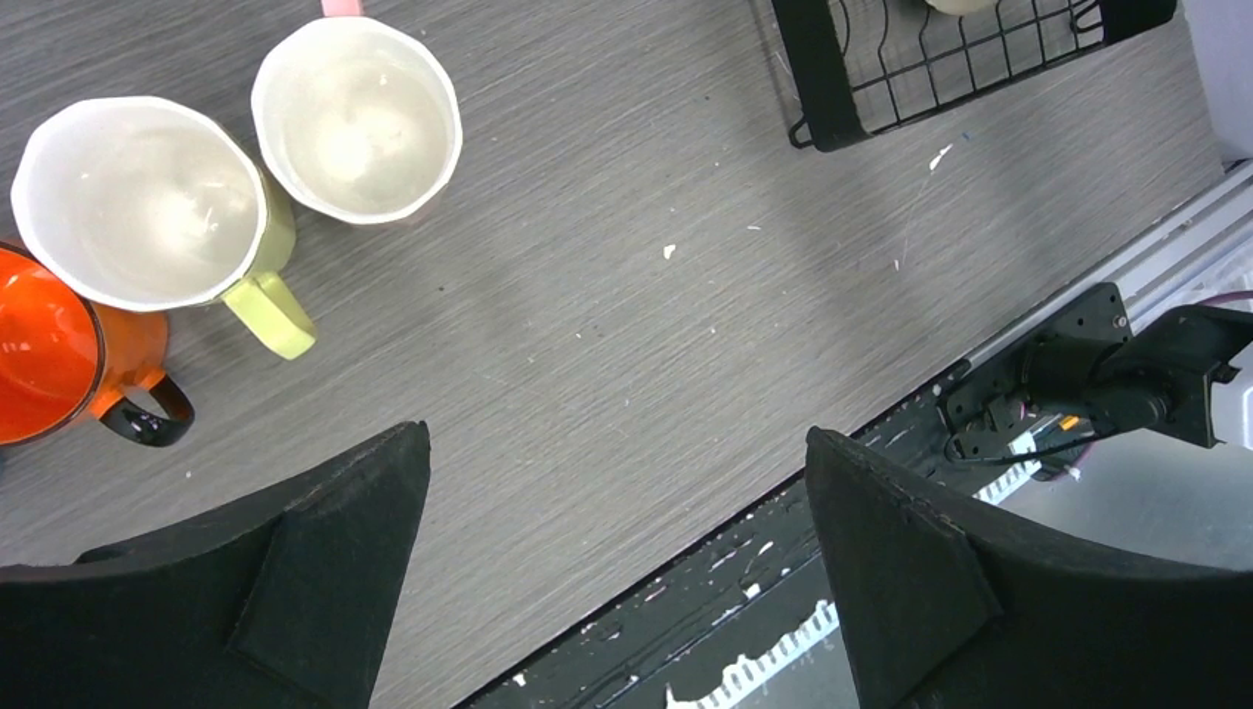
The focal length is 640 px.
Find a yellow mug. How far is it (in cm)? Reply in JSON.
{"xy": [149, 210], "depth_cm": 25.2}
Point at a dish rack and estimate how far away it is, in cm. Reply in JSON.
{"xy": [910, 59], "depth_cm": 46.3}
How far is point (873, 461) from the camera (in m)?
0.114
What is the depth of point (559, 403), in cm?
41.7
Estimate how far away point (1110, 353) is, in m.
0.459
